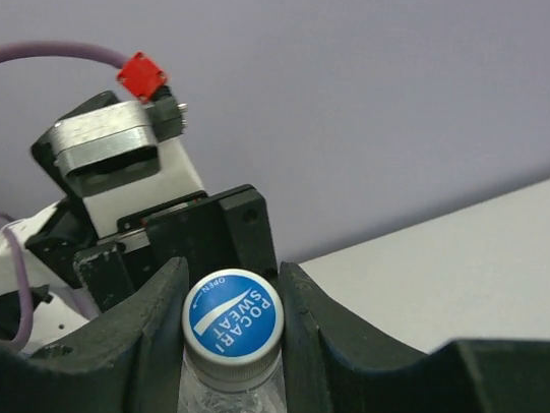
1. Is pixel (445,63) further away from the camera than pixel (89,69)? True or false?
true
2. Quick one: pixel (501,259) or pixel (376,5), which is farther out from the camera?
pixel (501,259)
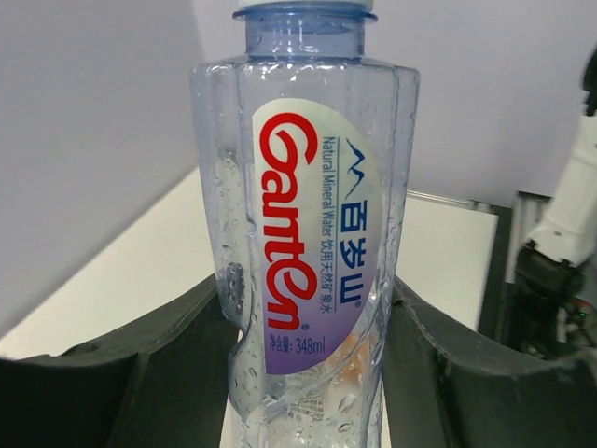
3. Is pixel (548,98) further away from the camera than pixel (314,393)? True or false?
true
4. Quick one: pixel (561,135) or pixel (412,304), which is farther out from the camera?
pixel (561,135)
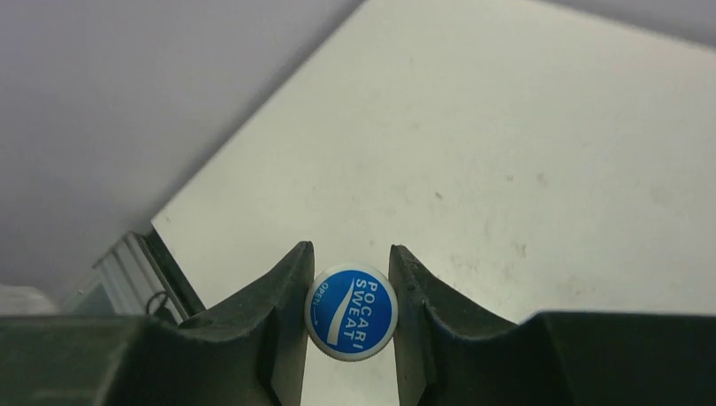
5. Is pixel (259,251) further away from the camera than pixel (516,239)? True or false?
true
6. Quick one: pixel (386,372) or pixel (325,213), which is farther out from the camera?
pixel (325,213)
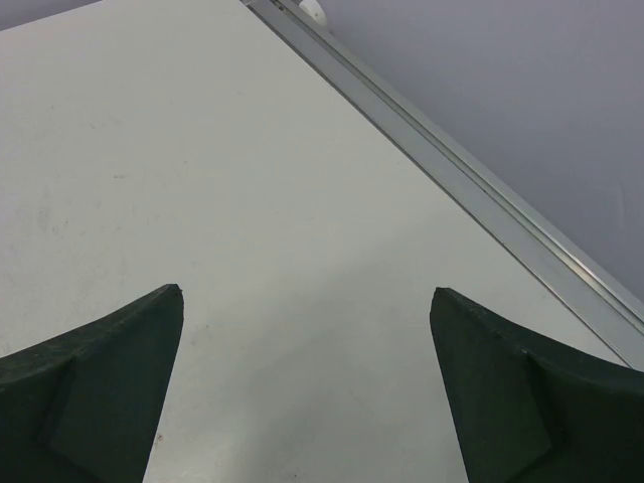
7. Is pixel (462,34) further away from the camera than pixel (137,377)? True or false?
true
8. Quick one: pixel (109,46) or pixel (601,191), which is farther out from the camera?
pixel (109,46)
